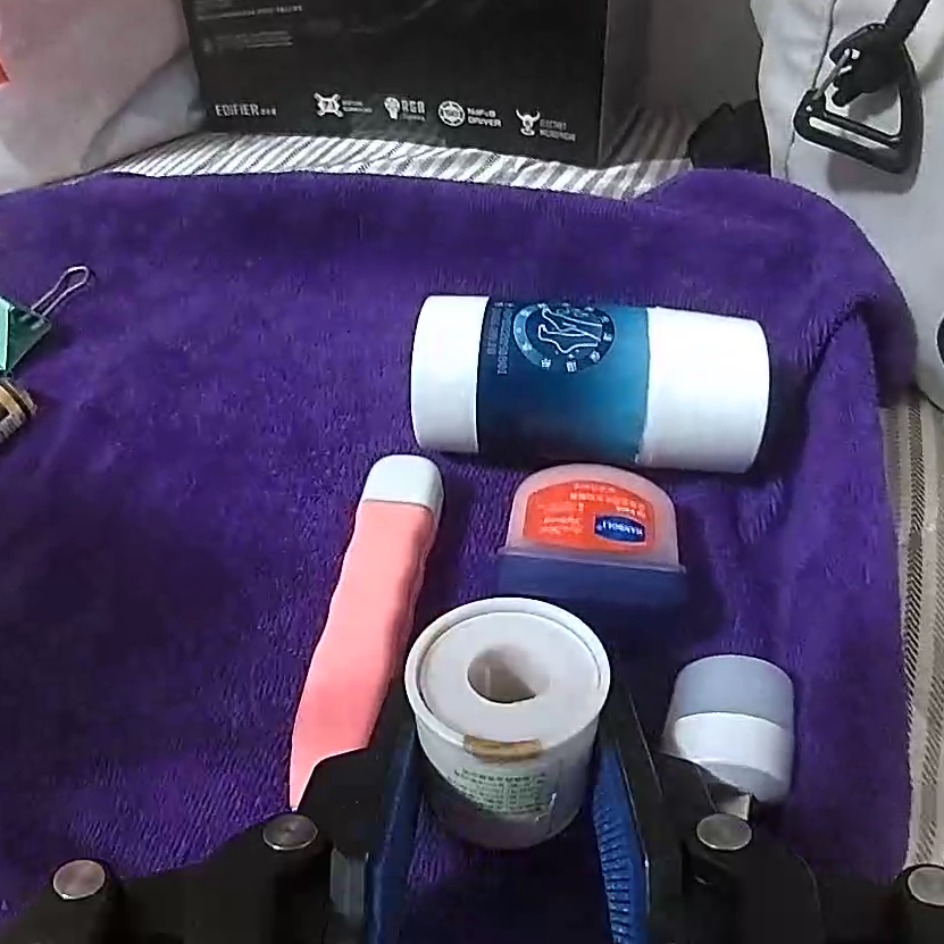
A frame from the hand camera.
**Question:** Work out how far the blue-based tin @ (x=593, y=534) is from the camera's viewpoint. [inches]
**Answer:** 5.0 inches

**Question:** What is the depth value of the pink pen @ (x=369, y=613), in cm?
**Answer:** 12.8 centimetres

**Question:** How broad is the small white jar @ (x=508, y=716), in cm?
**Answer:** 2.7 centimetres

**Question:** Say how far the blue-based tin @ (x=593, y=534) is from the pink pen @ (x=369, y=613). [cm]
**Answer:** 4.4 centimetres

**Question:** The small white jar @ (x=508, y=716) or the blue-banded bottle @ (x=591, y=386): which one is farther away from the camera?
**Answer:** The blue-banded bottle

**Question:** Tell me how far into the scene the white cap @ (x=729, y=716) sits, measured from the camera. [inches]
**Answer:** 4.1 inches

